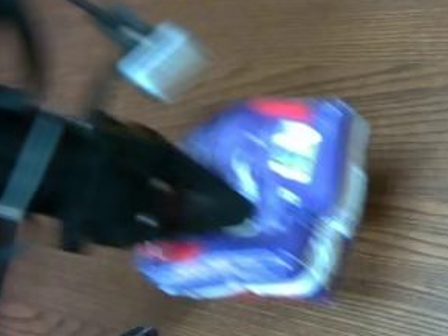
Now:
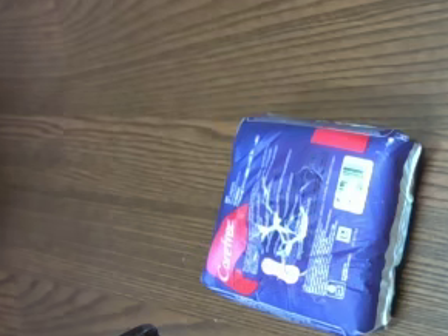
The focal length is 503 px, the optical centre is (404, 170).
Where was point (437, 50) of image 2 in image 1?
out of view
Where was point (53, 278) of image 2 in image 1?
[81, 317]
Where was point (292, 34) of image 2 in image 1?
hidden
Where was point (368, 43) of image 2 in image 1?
[400, 123]
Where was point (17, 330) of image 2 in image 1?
out of view
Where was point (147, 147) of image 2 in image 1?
hidden
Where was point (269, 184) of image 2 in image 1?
hidden
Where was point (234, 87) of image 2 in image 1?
hidden
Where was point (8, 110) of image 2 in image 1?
hidden
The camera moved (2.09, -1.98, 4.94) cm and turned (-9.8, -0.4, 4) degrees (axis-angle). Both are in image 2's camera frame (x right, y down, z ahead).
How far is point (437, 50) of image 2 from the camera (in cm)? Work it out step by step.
In image 1: out of view, so can't triangulate
Estimated depth ≈ 35.3 cm
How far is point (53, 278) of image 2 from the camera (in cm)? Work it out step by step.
In image 1: (81, 317)
Lens distortion: too large to triangulate
Estimated depth ≈ 48.0 cm
